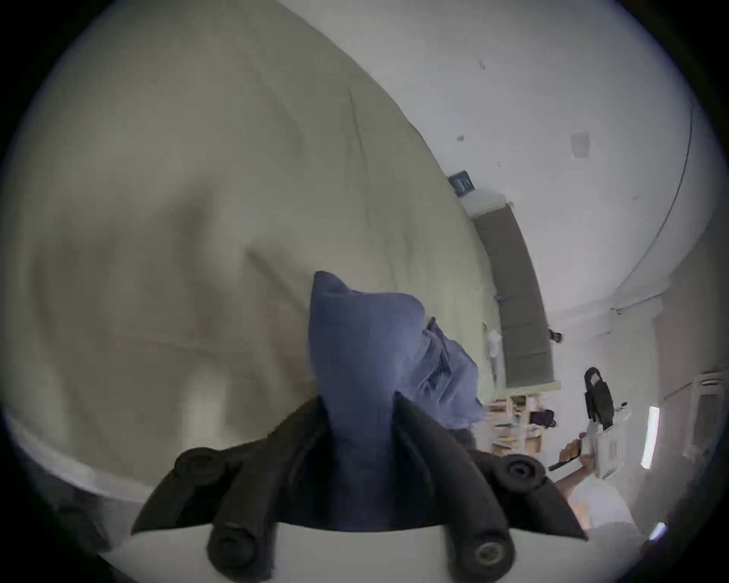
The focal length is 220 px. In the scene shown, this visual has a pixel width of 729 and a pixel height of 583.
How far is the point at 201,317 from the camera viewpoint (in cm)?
10.2

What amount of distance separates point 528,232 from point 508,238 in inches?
26.69

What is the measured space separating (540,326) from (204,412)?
126.4 centimetres

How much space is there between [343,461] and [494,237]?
4.764 feet

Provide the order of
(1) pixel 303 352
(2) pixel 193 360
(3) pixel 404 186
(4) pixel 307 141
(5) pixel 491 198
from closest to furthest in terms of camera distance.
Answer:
(2) pixel 193 360
(1) pixel 303 352
(4) pixel 307 141
(3) pixel 404 186
(5) pixel 491 198

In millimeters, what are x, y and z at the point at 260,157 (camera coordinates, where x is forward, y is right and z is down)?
(151, -92, -119)

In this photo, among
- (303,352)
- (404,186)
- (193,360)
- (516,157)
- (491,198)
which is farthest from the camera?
(491,198)

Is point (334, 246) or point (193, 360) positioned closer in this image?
point (193, 360)

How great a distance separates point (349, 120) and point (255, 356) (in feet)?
1.24

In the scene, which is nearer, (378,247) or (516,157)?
(378,247)

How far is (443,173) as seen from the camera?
97.6 cm

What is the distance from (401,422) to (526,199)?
1751mm

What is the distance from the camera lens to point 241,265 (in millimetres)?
129

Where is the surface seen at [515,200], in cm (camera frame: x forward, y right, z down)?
(120.7, 108.0, -66.1)

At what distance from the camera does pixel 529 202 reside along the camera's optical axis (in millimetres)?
1188

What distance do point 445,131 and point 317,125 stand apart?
39.55 inches

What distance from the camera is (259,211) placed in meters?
0.14

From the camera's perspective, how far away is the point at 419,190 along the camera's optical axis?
1.577 feet

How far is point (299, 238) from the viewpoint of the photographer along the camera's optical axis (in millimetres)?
172

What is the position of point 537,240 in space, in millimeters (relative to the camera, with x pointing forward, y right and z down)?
(1558, 1617, -490)

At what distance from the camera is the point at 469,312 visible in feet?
1.98

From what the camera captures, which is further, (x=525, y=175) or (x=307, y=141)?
(x=525, y=175)

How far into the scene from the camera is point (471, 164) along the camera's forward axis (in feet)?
3.37
